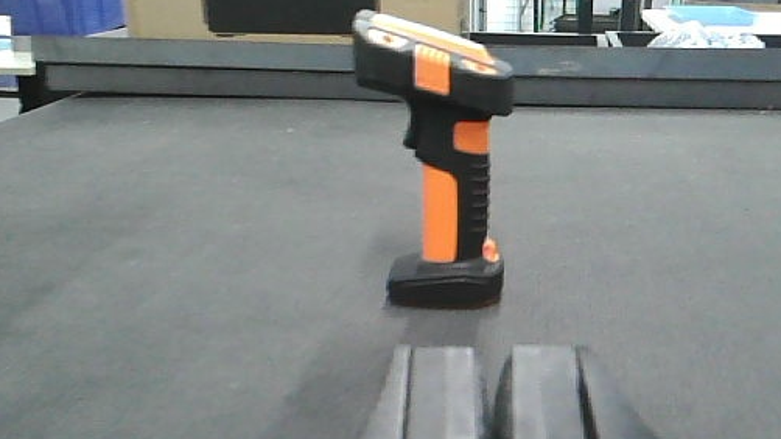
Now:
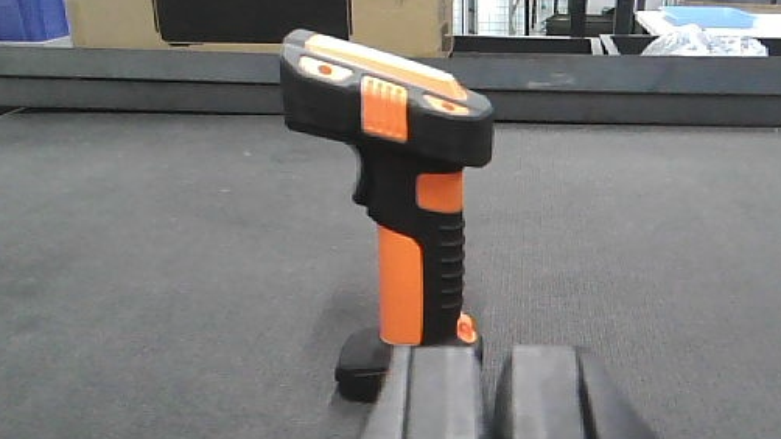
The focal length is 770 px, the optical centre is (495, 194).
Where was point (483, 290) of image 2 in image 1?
[499, 234]
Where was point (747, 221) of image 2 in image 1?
[730, 183]
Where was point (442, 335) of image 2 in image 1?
[472, 253]
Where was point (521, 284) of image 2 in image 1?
[534, 229]
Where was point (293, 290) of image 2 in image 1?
[343, 232]
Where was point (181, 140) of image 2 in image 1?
[229, 119]
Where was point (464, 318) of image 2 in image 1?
[489, 242]
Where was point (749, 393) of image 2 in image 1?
[718, 303]
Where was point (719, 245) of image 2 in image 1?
[704, 201]
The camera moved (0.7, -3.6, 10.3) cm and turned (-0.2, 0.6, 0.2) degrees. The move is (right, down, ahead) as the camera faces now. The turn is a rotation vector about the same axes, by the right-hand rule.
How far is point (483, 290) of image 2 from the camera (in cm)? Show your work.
Match in image 1: (499, 234)
Lens distortion: small
Corrected for the turn = (499, 234) rotated by (0.2, -0.6, -0.2) degrees = (491, 231)
Shift in y = 231 - 290 = -59 px
Pixels from centre = 231 - 194 = 37 px
Depth = (focal length × move down - pixels from centre × move ahead) / shift = (770 × (-3.6) - 37 × 10.3) / (-59) = (-2772 - 381.1) / (-59) = -3153.1 / (-59) = 53.4 cm
